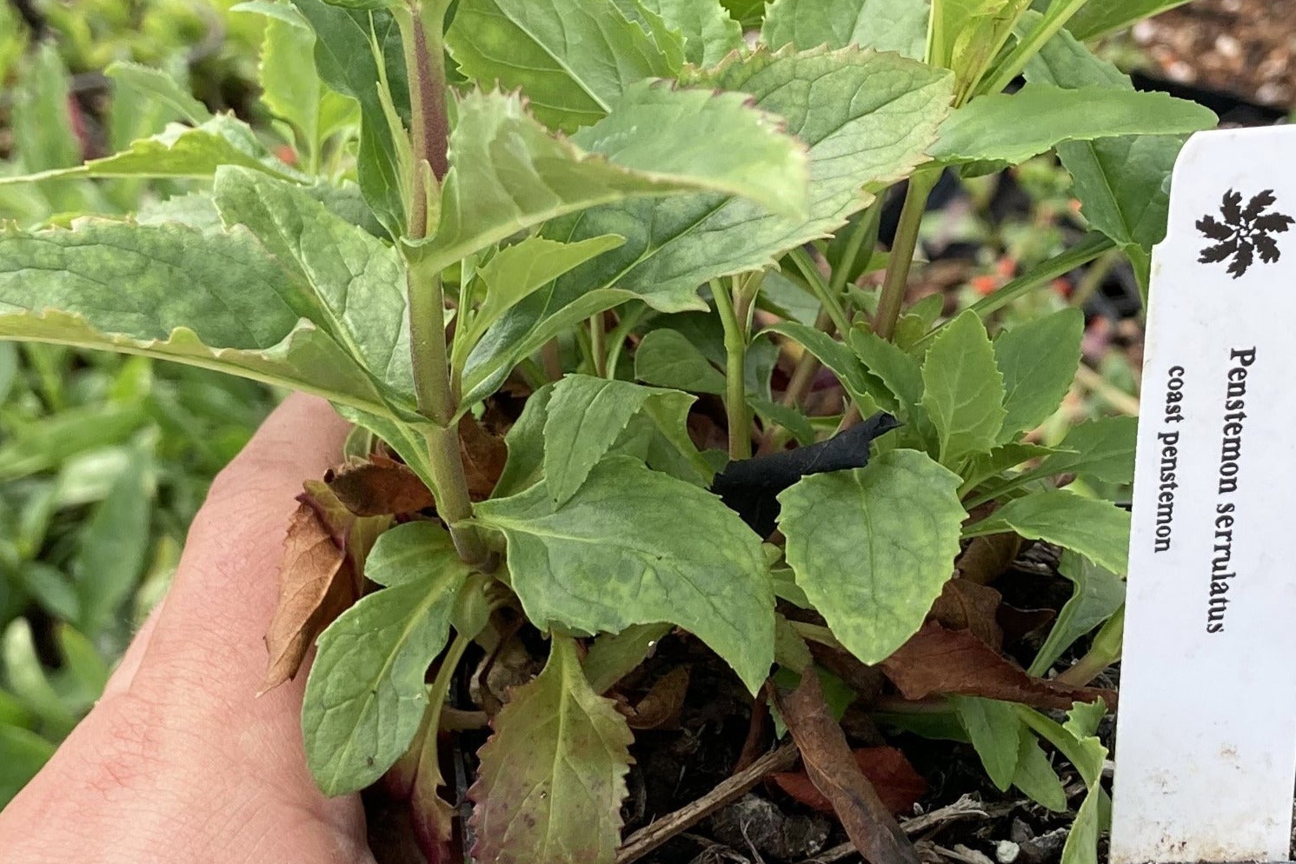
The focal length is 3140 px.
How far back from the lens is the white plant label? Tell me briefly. It's about 12.6 in away.
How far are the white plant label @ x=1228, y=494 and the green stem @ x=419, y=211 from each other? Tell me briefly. Looks like 3.5 in.
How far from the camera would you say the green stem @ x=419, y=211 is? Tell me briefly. I'd say 12.8 in.
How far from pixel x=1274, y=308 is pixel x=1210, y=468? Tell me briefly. I'd say 0.7 in.
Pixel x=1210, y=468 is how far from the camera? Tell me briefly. It's roughly 12.5 in from the lens.
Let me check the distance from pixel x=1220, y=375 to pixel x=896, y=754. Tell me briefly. I get 2.5 in.
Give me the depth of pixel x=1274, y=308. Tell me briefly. It's 12.3 in away.
